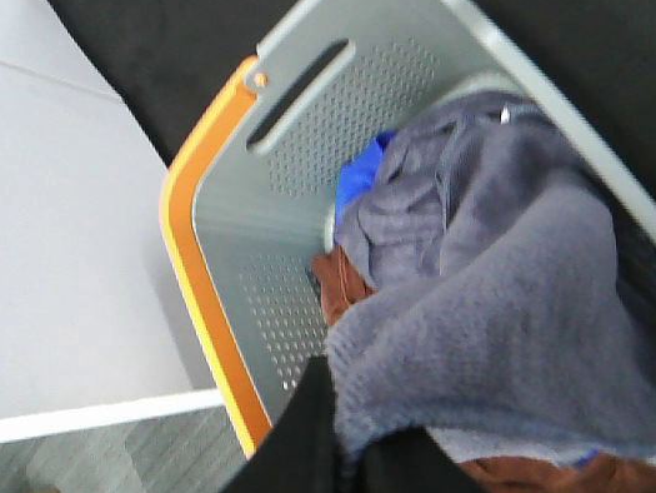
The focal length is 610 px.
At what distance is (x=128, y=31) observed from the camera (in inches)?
32.12

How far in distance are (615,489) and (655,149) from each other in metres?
0.24

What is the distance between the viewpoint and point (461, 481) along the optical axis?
0.08 metres

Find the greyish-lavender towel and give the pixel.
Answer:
(500, 304)

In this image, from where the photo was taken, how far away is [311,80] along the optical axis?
1.652 ft

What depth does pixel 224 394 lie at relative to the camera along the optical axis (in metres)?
0.43

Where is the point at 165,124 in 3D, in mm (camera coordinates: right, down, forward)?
(-200, -150, 763)

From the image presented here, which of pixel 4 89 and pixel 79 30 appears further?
pixel 79 30

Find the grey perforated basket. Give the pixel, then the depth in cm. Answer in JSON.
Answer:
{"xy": [314, 140], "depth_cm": 53.6}

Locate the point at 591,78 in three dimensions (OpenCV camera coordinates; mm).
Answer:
(204, -130, 476)

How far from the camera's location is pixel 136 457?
5.906 feet

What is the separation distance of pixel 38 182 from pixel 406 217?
1.111 ft

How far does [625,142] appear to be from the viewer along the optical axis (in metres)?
0.46

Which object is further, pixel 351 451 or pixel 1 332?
pixel 1 332

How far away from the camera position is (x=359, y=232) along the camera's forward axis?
0.50 metres

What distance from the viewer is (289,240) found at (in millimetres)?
580

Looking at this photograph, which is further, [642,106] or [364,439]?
[642,106]

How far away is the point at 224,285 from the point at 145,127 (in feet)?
1.24

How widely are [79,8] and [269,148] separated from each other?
0.54 m
